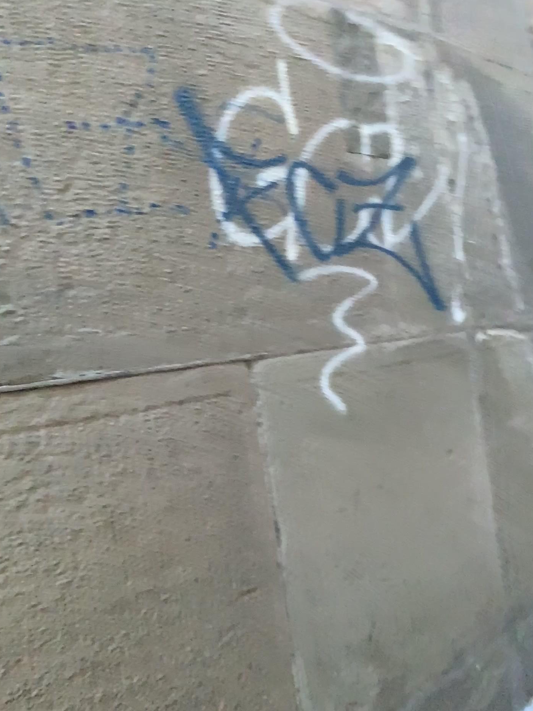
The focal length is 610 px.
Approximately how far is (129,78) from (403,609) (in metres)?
1.41

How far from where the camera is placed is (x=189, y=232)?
1244mm

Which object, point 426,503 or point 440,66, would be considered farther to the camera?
point 440,66

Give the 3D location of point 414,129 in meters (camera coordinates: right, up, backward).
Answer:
(0.45, 0.69, -1.85)

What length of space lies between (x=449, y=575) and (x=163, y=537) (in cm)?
94

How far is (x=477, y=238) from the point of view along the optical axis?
193 cm

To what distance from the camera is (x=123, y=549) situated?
3.56 feet

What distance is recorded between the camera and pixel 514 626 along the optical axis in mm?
1795

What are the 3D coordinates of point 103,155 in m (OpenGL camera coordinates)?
(-0.30, 0.37, -1.13)

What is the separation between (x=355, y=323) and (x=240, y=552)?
62 centimetres

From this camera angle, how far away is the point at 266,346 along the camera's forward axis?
4.48ft

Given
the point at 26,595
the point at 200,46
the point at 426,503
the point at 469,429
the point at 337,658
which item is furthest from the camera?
the point at 469,429

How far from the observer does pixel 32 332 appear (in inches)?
40.3

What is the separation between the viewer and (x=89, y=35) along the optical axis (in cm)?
113

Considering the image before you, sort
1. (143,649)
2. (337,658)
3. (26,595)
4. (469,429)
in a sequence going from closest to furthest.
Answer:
(26,595)
(143,649)
(337,658)
(469,429)

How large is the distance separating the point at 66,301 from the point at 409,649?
1.21 m

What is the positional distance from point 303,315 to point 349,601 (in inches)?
27.2

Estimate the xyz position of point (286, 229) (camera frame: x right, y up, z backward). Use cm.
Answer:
(5, 29, -142)

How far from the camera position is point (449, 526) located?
1.72 m

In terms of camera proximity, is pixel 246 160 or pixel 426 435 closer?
pixel 246 160

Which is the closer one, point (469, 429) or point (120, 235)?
point (120, 235)

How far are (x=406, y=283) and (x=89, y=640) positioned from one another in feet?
3.86

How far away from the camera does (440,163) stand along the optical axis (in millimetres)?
1825
